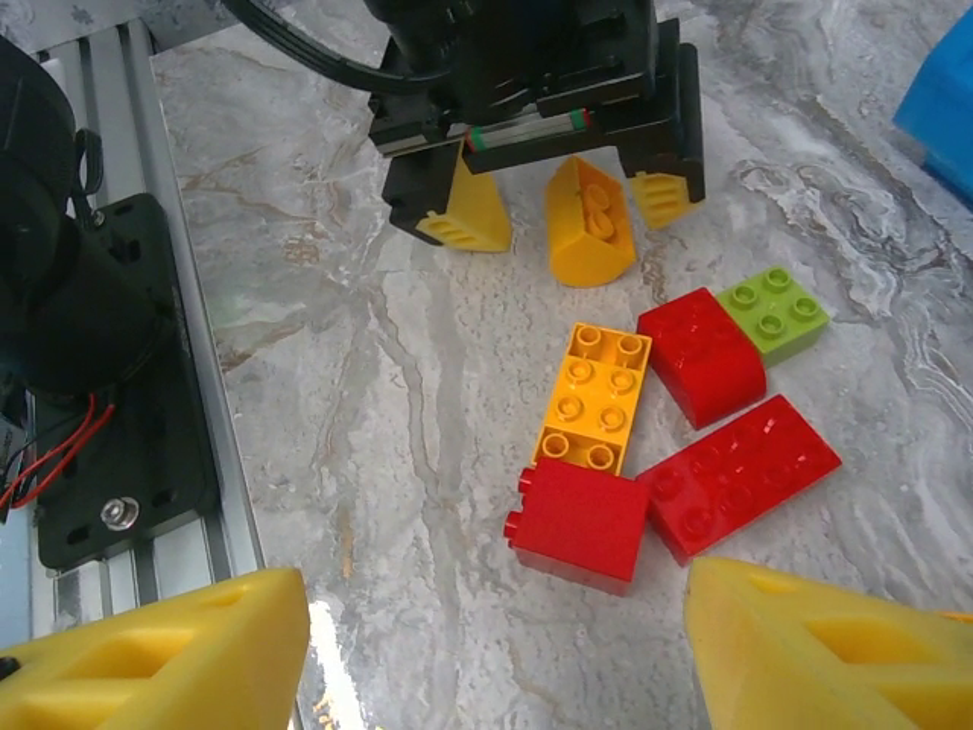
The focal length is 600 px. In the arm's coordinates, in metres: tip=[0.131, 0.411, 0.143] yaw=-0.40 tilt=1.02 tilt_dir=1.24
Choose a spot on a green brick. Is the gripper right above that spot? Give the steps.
Green brick: at (771, 307)
Going straight down, the gripper lands at: (539, 670)
Error right in the image ≈ 0.100 m
Error up in the image ≈ 0.124 m
Image right, in the arm's axes = (cos(yaw), sin(yaw)) = (cos(-0.40), sin(-0.40)) = (0.921, -0.389)
Image up, in the arm's axes = (-sin(yaw), cos(yaw)) = (0.389, 0.921)
Move = error right × image right + error up × image up = 0.100 × (0.921, -0.389) + 0.124 × (0.389, 0.921) = (0.140, 0.075) m
Target = tip + move = (0.131, 0.411) + (0.140, 0.075) = (0.271, 0.486) m
Length of the move = √(0.140² + 0.075²) = 0.159 m
Lined up (within 0.02 m)? 0.159 ≥ 0.02, so no
